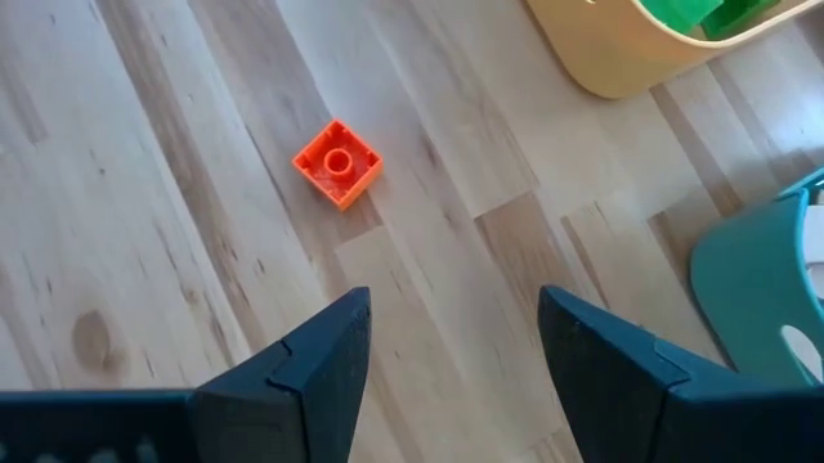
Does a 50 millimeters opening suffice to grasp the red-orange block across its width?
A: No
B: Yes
B
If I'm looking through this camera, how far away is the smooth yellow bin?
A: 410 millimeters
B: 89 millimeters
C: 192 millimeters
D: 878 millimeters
C
